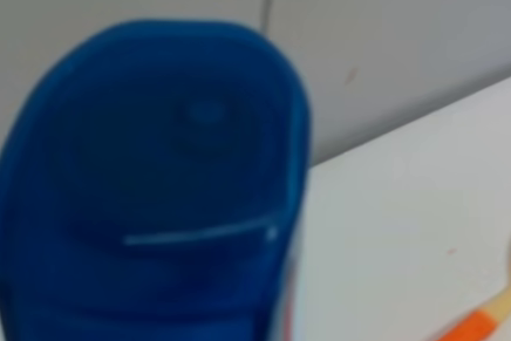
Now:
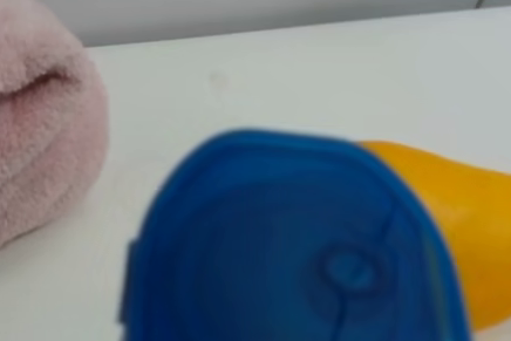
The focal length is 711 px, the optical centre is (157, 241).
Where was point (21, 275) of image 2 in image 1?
out of view
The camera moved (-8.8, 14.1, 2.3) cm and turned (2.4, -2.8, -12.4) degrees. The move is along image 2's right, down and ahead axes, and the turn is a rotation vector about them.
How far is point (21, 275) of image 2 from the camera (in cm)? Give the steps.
Same point in image 1: out of view, so can't triangulate
Depth ≈ 26.7 cm
